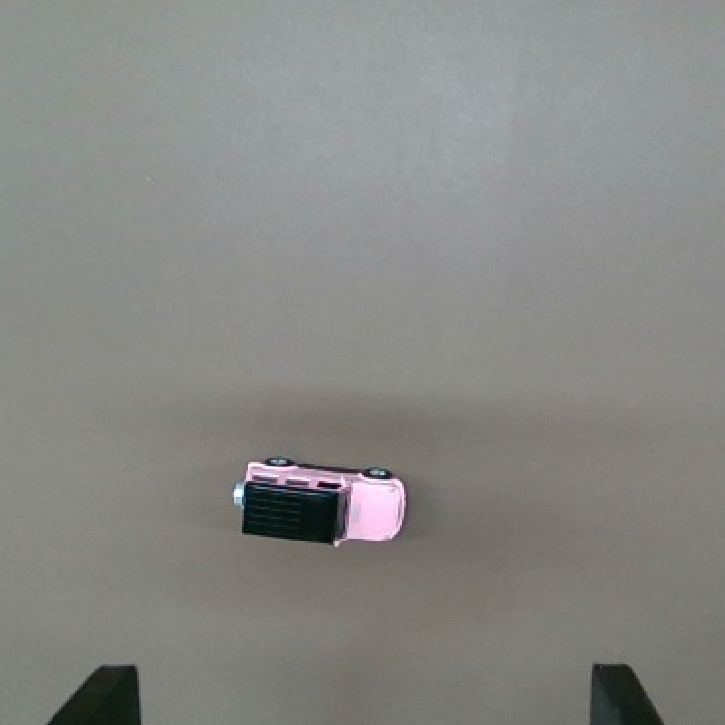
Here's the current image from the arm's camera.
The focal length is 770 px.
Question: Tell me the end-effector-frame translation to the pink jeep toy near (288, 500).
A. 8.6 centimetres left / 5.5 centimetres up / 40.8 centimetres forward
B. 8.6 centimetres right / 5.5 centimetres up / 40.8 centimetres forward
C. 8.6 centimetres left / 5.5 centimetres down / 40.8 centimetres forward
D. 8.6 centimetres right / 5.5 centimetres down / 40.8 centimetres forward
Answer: C.

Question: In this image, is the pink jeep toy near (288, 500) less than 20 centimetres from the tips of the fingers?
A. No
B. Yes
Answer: A.

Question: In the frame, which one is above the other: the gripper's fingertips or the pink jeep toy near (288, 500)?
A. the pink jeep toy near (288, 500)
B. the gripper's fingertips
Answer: A.

